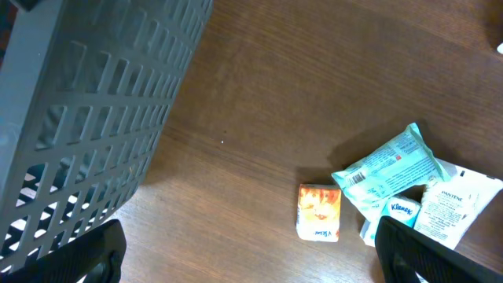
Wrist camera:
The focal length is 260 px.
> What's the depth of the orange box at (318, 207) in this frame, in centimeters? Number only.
34.5
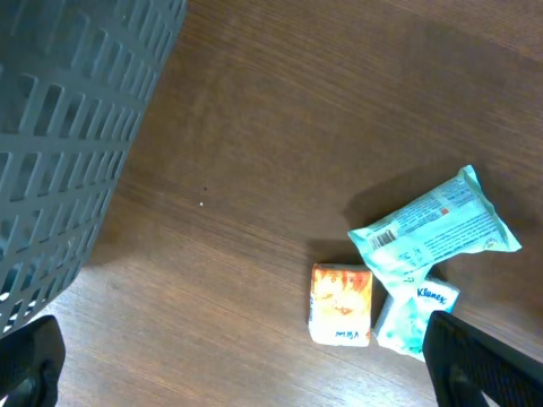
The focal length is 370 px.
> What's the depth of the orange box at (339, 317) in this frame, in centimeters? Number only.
34.7
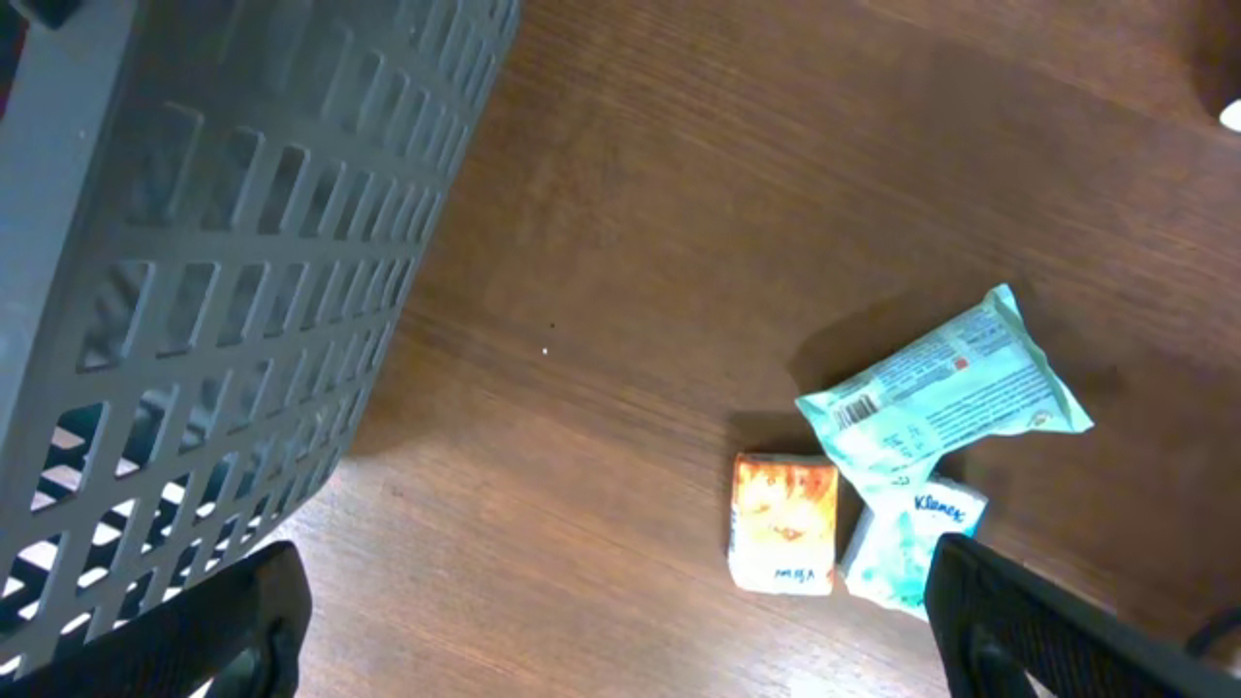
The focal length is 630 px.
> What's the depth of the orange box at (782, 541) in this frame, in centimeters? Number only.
34.7
